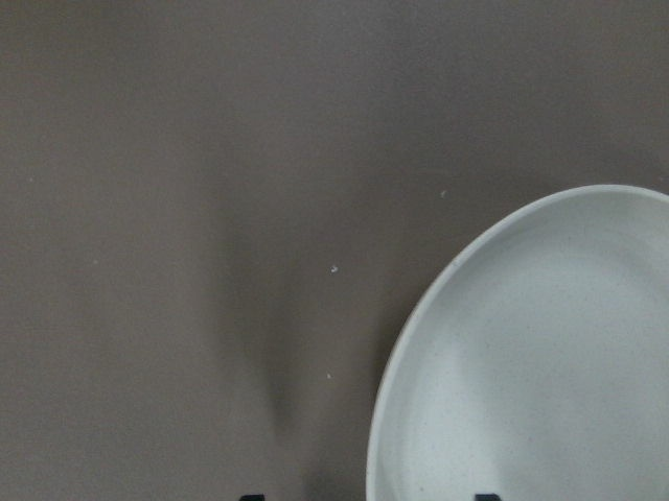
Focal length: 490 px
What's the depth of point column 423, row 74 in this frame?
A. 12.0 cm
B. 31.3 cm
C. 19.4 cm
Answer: C
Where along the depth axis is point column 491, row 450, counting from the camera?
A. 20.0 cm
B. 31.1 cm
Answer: A
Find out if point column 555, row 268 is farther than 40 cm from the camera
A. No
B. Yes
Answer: A
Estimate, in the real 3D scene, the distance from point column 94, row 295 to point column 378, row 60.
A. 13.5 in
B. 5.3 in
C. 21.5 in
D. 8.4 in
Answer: B
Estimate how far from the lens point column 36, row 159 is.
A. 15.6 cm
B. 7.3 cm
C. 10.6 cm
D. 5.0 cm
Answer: A
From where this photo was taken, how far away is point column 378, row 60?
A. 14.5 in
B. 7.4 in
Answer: B
